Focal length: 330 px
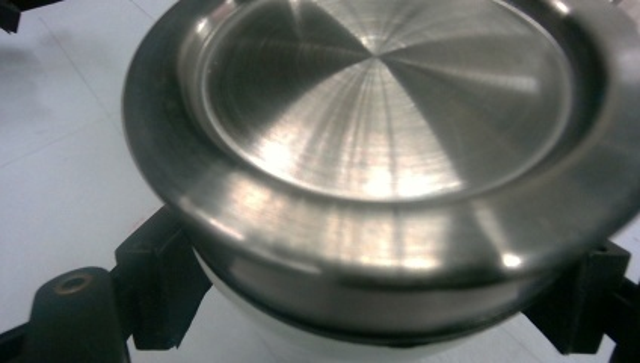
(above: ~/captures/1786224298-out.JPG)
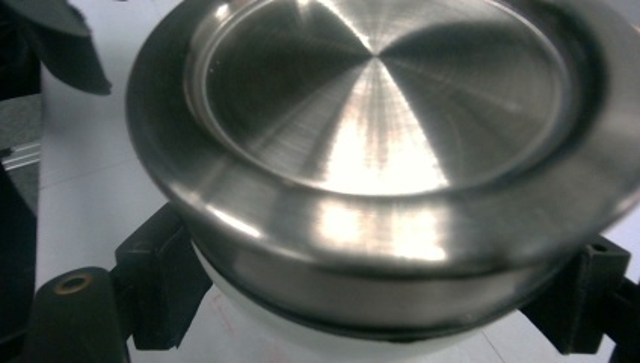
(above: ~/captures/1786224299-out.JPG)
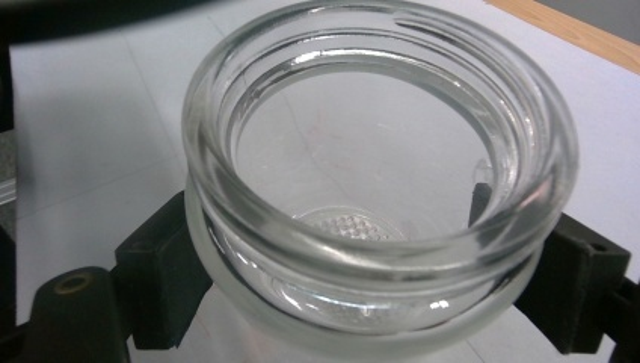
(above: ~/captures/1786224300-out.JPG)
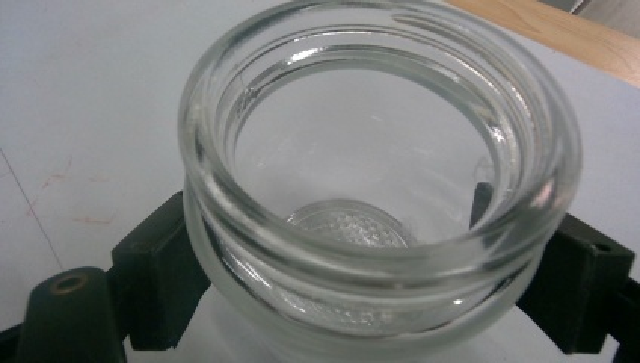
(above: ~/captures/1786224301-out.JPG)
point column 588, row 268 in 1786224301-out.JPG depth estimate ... 6.6 cm.
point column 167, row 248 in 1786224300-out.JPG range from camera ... 6.7 cm.
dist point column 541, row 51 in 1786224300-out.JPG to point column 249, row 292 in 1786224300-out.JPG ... 38.6 cm.
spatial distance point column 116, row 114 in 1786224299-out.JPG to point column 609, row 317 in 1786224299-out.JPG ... 29.1 cm.
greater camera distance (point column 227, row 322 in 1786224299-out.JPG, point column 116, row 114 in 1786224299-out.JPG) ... Point column 116, row 114 in 1786224299-out.JPG.
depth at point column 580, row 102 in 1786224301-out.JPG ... 19.5 cm.
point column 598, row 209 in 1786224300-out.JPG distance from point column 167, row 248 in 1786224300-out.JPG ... 26.0 cm.
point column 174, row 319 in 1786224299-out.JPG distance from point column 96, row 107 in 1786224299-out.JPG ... 24.4 cm.
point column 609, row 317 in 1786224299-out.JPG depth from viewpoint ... 6.7 cm.
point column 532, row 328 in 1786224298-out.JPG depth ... 16.0 cm.
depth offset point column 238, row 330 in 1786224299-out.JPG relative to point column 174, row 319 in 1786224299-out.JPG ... 9.1 cm.
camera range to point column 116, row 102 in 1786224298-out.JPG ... 27.7 cm.
